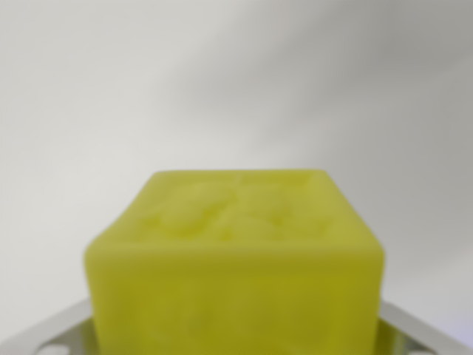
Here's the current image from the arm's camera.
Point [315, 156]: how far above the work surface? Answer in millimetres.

Its height is 0 millimetres.

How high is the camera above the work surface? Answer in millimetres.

The camera is at 290 millimetres.

